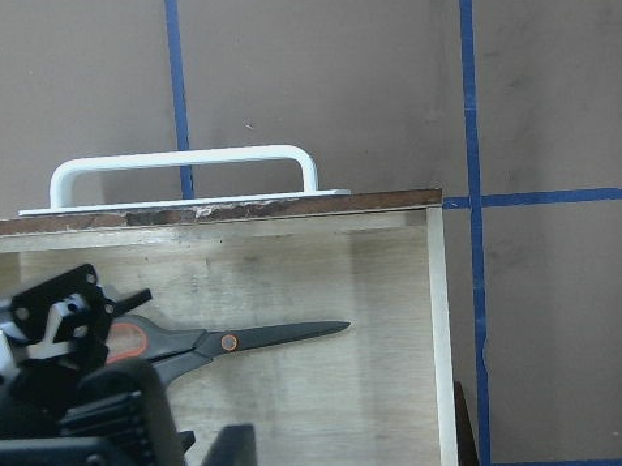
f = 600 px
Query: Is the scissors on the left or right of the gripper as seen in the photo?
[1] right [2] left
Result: 2
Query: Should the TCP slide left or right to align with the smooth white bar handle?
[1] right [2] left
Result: 2
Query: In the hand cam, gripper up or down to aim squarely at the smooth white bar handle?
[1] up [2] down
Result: 1
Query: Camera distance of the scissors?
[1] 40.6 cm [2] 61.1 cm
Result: 1
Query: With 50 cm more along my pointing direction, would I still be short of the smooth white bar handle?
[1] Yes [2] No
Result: 2
